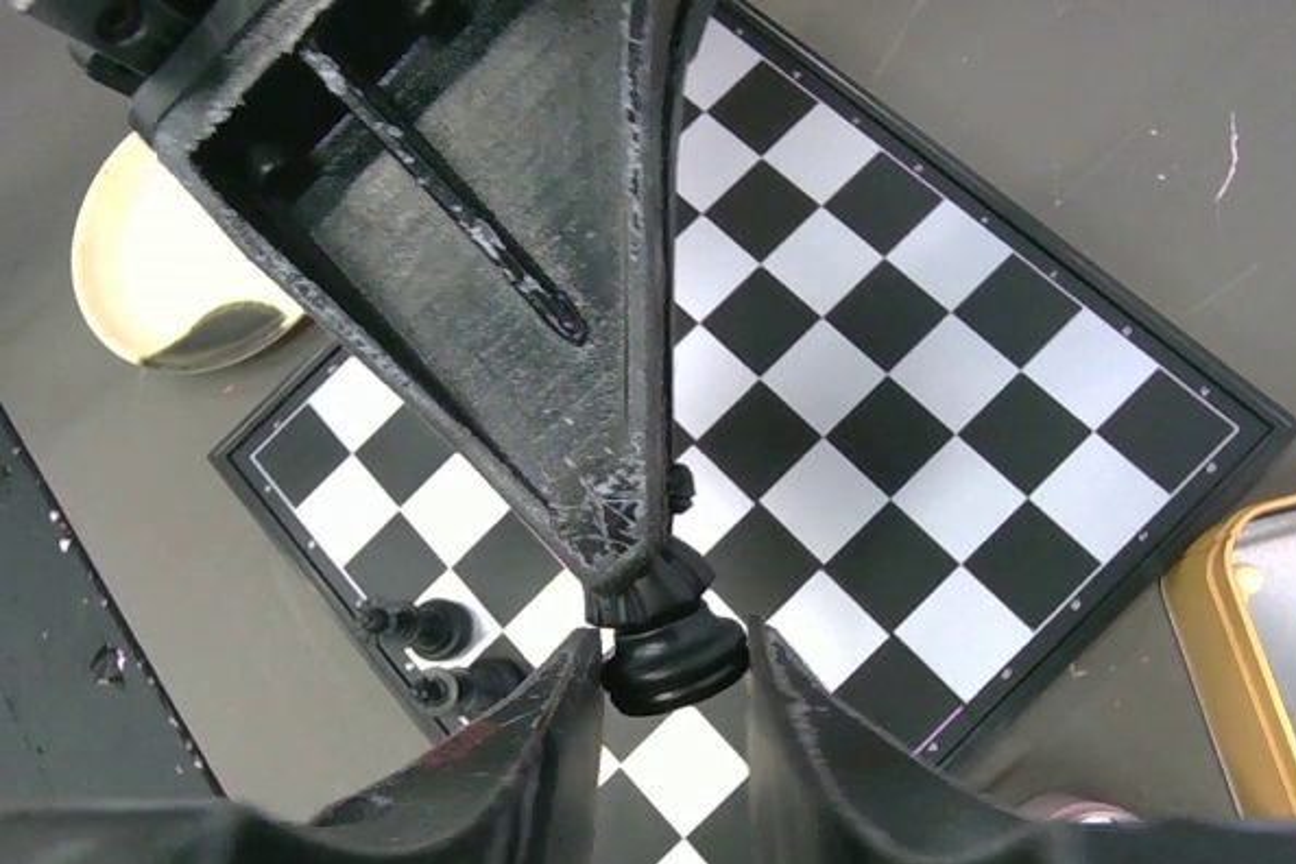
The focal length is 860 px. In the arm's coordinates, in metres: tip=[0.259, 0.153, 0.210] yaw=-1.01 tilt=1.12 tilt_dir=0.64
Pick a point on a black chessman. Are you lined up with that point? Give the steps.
Black chessman: at (439, 627)
Where the gripper would land if lowered vertically: (676, 646)
Error right in the image ≈ -0.122 m
Error up in the image ≈ 0.026 m
Image right, in the arm's axes = (cos(yaw), sin(yaw)) = (cos(-1.01), sin(-1.01)) = (0.532, -0.847)
Image up, in the arm's axes = (-sin(yaw), cos(yaw)) = (0.847, 0.532)
Move = error right · image right + error up · image up = -0.122 · (0.532, -0.847) + 0.026 · (0.847, 0.532) = (-0.043, 0.117) m
New position = tip + move = (0.259, 0.153) + (-0.043, 0.117) = (0.216, 0.270) m
Length of the move = √((-0.043)² + 0.117²) = 0.125 m
Lined up (within 0.02 m)? 0.125 ≥ 0.02, so no
